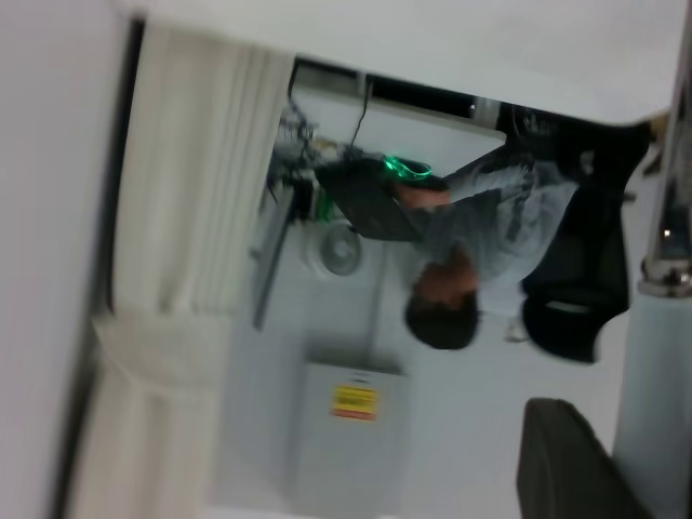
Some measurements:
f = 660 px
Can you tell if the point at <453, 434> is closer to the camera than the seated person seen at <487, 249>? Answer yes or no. No.
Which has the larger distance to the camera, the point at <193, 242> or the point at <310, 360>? point at <310, 360>
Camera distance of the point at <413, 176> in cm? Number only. 219
